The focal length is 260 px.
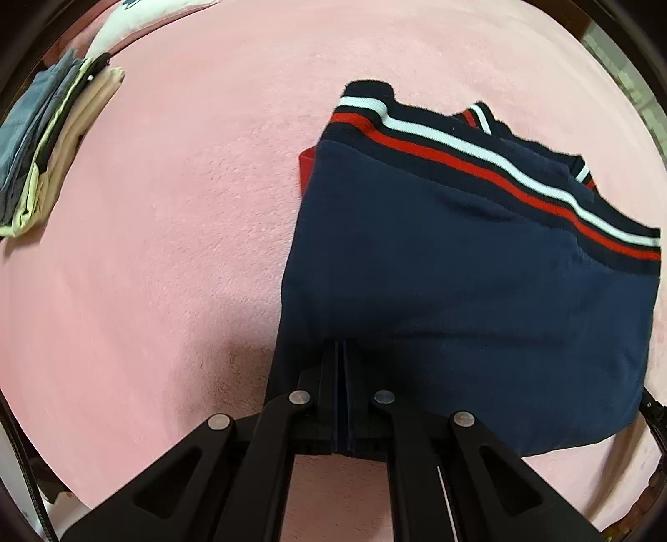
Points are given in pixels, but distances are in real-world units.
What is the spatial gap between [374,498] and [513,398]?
4.25 inches

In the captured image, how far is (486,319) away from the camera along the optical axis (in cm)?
12.4

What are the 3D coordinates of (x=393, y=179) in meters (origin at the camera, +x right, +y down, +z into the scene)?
(0.035, -0.060, 0.137)

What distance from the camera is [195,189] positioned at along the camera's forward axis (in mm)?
162

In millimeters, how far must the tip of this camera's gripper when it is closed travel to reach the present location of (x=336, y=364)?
29

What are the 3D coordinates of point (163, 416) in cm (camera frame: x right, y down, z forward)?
(-11.4, 9.0, 12.9)

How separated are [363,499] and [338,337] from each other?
0.11 m

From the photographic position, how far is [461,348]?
0.404 ft

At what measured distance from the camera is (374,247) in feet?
0.42

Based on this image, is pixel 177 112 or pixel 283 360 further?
pixel 177 112

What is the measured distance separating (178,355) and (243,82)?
0.791 ft

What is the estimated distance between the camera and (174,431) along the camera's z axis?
0.13 m

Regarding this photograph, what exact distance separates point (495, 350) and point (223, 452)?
142 millimetres

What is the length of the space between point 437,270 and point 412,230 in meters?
0.03

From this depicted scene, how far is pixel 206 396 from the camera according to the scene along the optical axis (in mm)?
134

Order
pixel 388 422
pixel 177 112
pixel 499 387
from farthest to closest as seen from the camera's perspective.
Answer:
pixel 177 112 > pixel 499 387 > pixel 388 422

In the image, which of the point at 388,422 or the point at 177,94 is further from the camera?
the point at 177,94

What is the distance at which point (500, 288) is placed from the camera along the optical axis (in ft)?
0.42

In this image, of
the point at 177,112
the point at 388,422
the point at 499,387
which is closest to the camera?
the point at 388,422

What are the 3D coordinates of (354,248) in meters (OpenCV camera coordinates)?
(0.012, -0.017, 0.127)

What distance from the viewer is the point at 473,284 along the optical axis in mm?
127

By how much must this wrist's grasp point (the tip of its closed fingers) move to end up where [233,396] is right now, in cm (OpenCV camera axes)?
(-5.8, 3.2, 0.4)

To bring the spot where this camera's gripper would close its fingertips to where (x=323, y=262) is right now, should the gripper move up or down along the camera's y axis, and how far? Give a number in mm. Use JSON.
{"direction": "up", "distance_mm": 45}

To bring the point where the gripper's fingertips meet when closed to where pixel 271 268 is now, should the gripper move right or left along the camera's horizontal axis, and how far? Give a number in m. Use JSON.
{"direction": "left", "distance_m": 0.034}

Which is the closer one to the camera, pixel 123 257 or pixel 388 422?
pixel 388 422

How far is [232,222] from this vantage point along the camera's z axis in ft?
0.51

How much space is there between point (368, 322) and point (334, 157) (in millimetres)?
94
